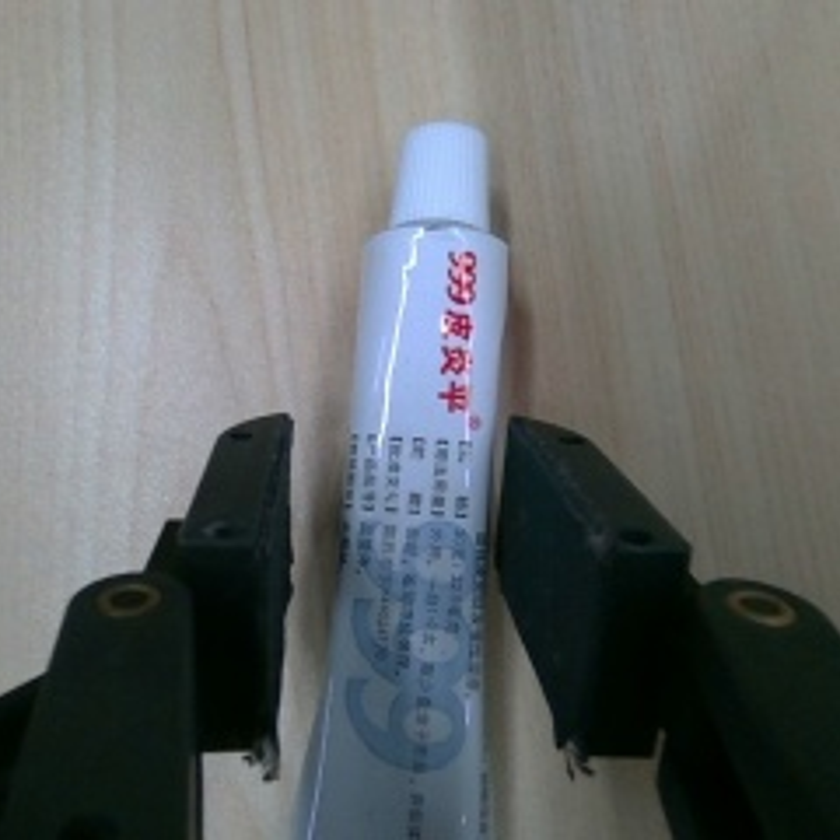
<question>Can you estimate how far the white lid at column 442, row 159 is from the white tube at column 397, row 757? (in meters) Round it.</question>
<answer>0.09</answer>
